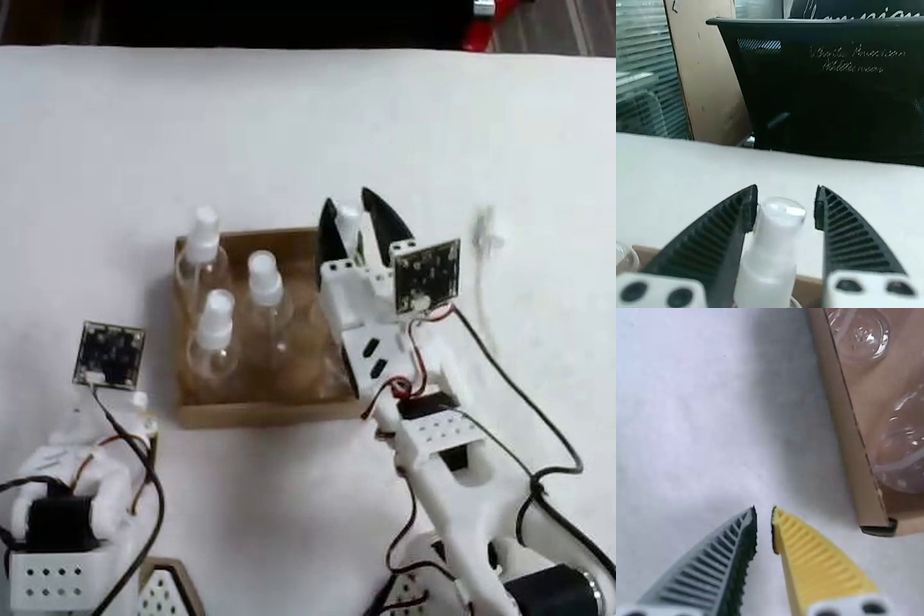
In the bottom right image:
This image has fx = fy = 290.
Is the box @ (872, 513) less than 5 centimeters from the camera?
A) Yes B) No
B) No
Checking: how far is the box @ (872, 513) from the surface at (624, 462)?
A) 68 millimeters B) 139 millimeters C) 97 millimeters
B) 139 millimeters
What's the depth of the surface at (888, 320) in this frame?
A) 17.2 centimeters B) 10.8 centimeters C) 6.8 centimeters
A) 17.2 centimeters
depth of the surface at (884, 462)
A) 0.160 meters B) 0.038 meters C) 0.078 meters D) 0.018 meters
A) 0.160 meters
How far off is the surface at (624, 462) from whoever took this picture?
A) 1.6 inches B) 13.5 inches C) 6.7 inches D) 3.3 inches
C) 6.7 inches
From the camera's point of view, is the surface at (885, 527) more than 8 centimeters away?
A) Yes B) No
A) Yes
